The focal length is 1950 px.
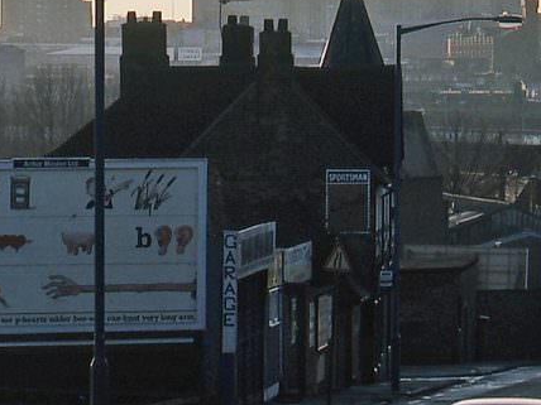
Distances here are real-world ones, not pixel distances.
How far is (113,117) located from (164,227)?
27193 millimetres

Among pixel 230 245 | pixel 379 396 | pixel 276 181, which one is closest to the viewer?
pixel 230 245

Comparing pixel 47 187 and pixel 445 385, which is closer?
pixel 47 187

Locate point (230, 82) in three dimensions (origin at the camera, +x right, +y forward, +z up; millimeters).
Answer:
(-1450, 70918, 4376)

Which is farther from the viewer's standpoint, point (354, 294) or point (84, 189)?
point (354, 294)

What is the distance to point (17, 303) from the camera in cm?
4495

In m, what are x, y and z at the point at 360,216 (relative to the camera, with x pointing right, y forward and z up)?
(2.86, 61.50, -0.44)

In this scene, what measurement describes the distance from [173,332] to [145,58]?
2827cm

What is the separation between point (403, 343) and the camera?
7576 centimetres

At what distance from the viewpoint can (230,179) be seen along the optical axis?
6213 cm

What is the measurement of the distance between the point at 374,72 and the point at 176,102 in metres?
7.93

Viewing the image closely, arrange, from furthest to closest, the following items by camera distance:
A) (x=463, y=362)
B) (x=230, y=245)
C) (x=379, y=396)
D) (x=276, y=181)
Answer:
(x=463, y=362)
(x=276, y=181)
(x=379, y=396)
(x=230, y=245)

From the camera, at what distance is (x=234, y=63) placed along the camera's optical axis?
7465cm

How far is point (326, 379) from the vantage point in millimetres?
54631

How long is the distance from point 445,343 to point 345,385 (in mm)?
19141

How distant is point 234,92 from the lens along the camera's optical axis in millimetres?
70422

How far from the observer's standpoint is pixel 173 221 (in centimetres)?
4460

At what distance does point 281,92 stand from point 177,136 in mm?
7426

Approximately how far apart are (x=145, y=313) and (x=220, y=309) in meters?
1.72

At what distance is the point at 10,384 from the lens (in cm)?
4561

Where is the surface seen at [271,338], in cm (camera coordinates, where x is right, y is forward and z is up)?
(2, 4860, -340)

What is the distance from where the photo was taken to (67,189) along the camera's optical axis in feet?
146
